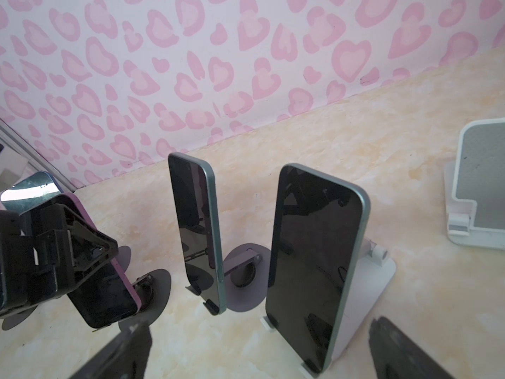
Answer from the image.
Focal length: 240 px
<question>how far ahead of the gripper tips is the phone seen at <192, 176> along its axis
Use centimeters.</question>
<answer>12.5</answer>
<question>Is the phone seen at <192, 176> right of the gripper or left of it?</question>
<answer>left</answer>
